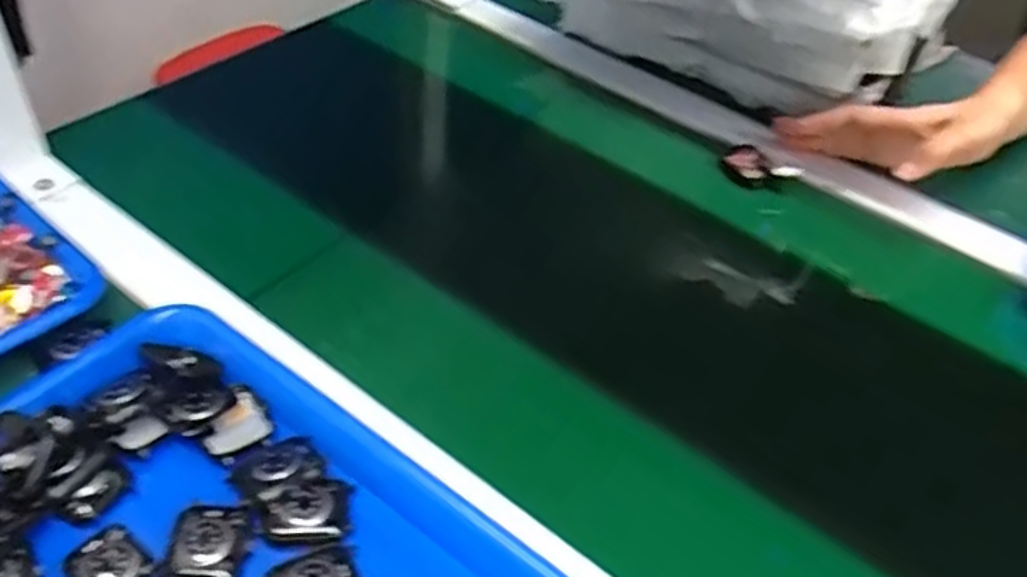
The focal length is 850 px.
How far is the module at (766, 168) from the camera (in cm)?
69.0
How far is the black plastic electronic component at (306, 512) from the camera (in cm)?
43.5
